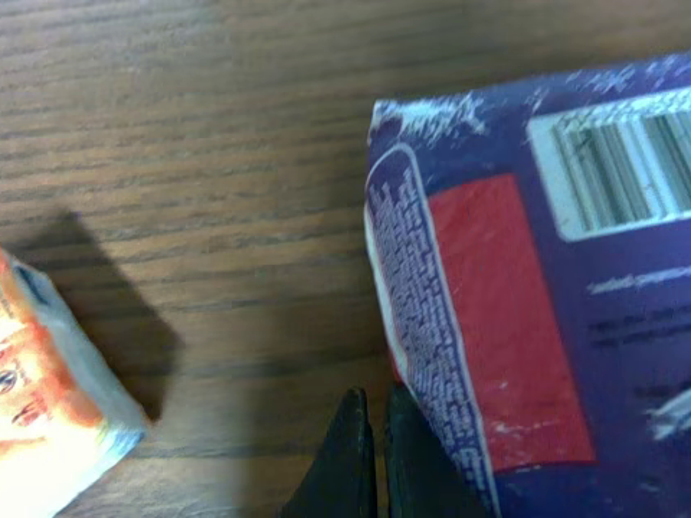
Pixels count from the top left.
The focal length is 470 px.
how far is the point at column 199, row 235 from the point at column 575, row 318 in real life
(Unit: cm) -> 9 centimeters.
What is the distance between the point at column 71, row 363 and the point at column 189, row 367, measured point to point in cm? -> 3 centimeters.
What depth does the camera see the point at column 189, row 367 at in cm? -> 12 centimeters.
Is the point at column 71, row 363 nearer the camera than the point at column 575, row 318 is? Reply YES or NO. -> NO.
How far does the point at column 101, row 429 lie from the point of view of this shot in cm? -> 9 centimeters.
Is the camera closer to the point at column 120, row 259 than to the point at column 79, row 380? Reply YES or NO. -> NO.
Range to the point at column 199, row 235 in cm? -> 12 centimeters.
